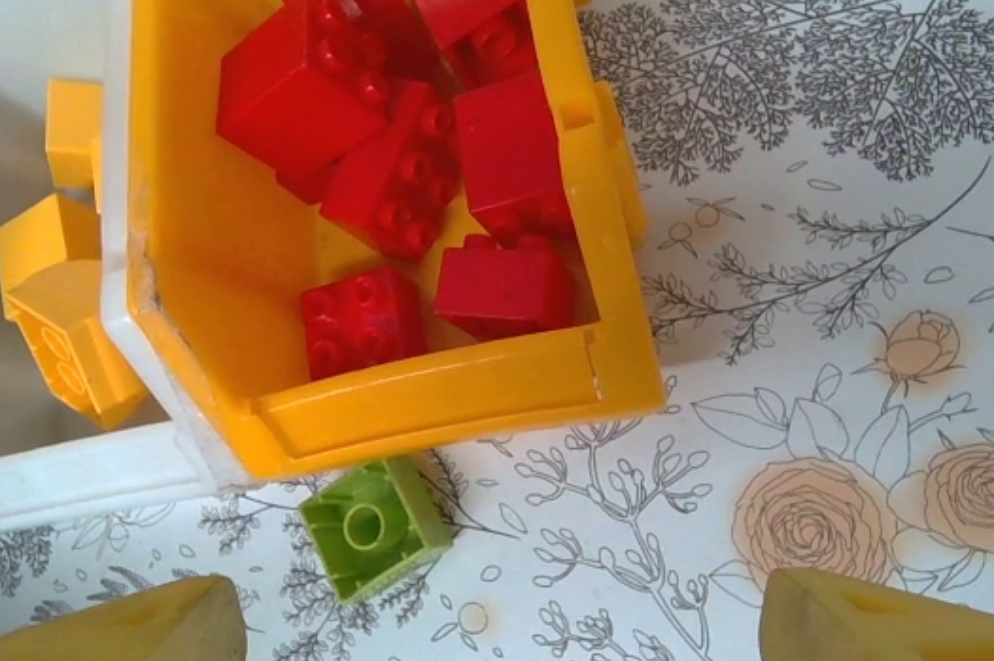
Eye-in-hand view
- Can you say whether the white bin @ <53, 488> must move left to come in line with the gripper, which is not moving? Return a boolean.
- false
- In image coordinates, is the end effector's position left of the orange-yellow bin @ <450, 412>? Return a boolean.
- false
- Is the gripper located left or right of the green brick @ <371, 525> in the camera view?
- right
